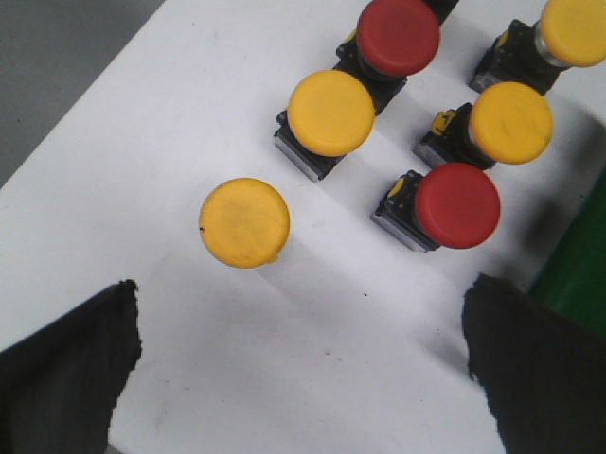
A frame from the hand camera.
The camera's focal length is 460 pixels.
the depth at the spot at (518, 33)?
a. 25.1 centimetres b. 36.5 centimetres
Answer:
a.
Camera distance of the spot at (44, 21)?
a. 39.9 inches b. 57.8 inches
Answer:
a.
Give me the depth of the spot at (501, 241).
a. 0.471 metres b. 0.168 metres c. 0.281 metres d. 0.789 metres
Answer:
c.
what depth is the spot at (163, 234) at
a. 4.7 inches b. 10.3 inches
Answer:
b.
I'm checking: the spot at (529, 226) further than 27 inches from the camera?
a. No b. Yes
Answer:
a.
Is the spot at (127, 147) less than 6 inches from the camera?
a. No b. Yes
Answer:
a.
